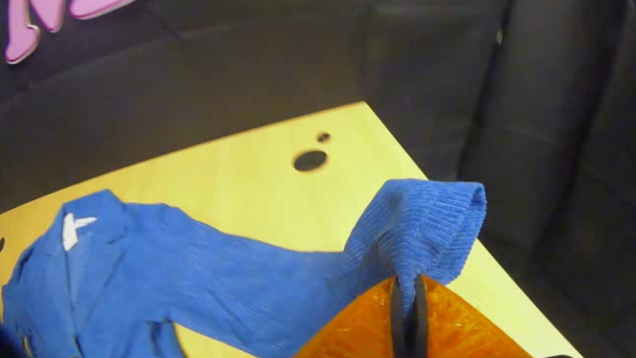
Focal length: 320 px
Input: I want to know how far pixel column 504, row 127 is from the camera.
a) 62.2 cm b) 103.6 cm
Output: a)
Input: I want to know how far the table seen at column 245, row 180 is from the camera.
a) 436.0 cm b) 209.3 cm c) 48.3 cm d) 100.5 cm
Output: c)
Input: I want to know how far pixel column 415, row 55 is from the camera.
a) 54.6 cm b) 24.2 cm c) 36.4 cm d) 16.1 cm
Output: a)
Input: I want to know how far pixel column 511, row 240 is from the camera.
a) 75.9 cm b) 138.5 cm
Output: a)
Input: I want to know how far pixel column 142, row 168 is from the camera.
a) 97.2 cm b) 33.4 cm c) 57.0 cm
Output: c)
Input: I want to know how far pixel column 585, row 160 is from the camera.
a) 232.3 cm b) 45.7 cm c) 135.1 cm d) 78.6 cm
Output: b)
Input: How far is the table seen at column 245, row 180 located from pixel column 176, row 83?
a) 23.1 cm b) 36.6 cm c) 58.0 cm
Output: a)
